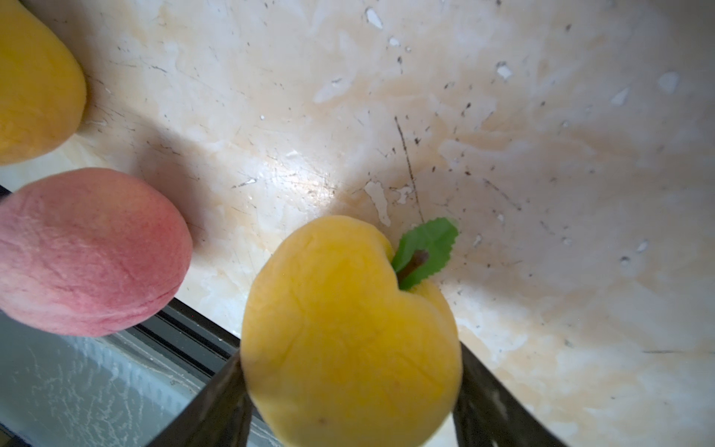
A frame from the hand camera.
Calculate the distance from the spot at pixel (454, 315) to the spot at pixel (625, 170). Give it in cm. 8.5 centimetres
Give the 3D distance separating the spot at pixel (387, 105) and the spot at pixel (364, 269). Give it in cm. 6.4 centimetres
From where this photo was taken, how far away is the spot at pixel (364, 269)? Give it in cm. 7.5 centimetres
